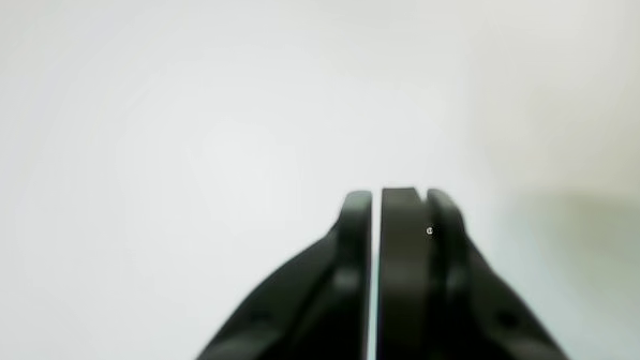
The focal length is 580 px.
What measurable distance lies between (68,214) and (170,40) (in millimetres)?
65

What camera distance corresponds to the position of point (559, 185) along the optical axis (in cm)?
15.2

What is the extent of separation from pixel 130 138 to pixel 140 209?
0.071 feet

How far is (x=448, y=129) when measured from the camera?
0.161m

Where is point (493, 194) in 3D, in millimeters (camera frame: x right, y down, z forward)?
(48, 4, 158)

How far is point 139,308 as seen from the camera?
0.193 m

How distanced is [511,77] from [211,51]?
0.282 feet

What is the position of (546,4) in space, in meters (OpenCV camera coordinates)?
(0.059, -0.045, 0.152)

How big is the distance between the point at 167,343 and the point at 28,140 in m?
0.078

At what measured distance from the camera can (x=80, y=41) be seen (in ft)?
0.636

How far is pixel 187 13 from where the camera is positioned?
0.182 metres

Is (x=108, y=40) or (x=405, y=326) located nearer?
(x=405, y=326)

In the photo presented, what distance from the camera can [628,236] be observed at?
14.6cm

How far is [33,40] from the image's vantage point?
0.653 feet

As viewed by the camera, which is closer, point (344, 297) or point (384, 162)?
point (344, 297)

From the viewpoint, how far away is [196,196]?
185 mm

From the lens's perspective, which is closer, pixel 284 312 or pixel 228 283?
pixel 284 312

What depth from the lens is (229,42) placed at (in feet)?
0.587

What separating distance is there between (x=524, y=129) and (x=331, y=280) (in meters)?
0.087

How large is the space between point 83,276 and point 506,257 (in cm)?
13.5

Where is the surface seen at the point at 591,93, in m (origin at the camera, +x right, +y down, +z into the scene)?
(0.071, -0.023, 0.149)
